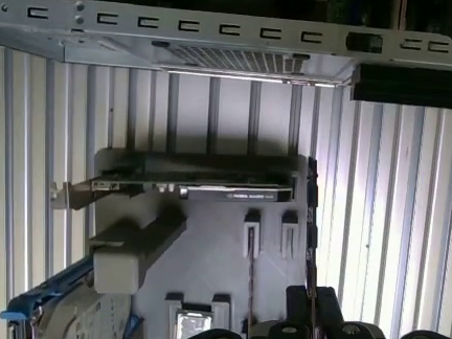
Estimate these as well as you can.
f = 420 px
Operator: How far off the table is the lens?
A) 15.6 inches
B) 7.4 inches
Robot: A)
